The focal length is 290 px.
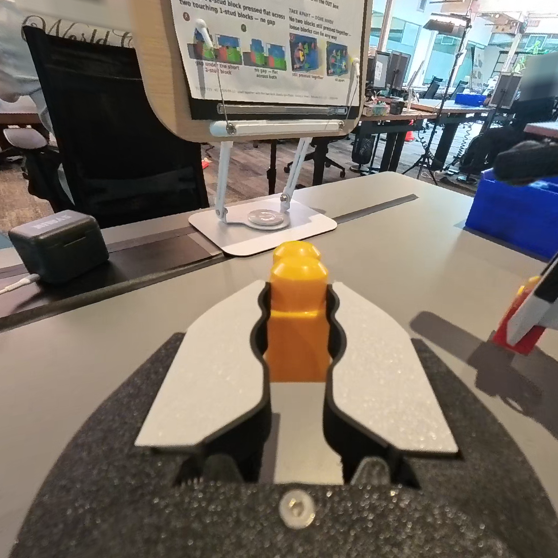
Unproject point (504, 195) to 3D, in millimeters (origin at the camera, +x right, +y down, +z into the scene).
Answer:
(405, -146, 513)

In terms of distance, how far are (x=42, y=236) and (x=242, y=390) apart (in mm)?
355

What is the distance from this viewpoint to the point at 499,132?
11.882 feet

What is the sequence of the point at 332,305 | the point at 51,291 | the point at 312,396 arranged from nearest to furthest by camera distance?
the point at 332,305 < the point at 312,396 < the point at 51,291

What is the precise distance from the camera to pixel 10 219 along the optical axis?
2.07 metres

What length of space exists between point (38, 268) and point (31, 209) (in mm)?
2379

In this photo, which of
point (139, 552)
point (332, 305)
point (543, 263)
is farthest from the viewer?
point (543, 263)

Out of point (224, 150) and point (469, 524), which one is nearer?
point (469, 524)

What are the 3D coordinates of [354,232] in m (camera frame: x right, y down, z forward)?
(0.138, -0.080, 0.529)

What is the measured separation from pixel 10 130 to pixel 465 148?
519.7cm

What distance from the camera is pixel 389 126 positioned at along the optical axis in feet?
8.27

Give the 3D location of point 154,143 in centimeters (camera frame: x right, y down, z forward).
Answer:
(-42.4, -46.2, 111.1)

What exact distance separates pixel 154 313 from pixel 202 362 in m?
0.27

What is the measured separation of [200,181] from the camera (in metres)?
1.33

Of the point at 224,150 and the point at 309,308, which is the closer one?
the point at 309,308

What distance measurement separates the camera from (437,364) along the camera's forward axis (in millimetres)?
79

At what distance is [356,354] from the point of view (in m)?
0.08

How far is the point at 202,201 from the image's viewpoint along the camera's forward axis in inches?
54.15

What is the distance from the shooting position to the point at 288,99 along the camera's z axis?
410 millimetres

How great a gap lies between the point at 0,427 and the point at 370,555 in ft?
0.94

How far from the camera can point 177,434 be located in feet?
0.21

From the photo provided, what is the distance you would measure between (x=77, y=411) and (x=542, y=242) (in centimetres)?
69.0

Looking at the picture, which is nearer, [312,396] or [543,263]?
[312,396]
